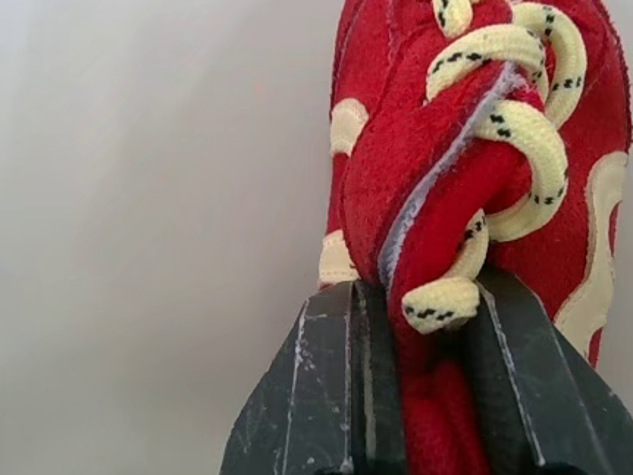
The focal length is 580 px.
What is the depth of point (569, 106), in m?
0.088
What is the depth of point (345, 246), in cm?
9.1
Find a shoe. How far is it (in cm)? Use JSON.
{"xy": [480, 127], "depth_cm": 7.2}
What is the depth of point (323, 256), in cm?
10.2
